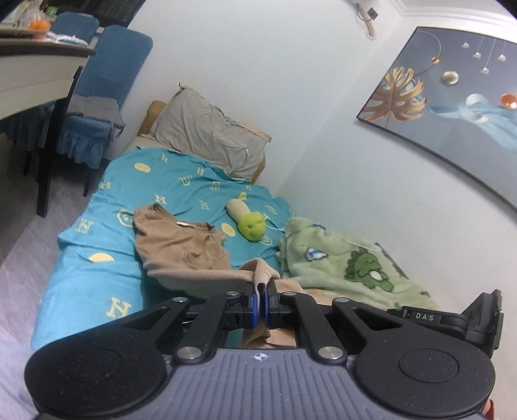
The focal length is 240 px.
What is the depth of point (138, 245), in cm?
51.9
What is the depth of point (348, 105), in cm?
155.0
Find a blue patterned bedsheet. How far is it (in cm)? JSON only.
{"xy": [96, 285], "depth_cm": 39.1}
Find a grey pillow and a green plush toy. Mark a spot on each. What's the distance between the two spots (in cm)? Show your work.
Grey pillow: at (191, 126), depth ≈ 125.0 cm
Green plush toy: at (250, 222), depth ≈ 96.3 cm
Difference in the image plane ≈ 66.1 cm
Depth difference = 125.0 − 96.3 = 28.7 cm
Straight-line distance = √(difference in the image plane² + depth difference²) = √(66.1² + 28.7²) = 72.1 cm
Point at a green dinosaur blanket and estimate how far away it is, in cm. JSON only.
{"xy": [327, 266], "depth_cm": 75.0}
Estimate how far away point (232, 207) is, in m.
1.015
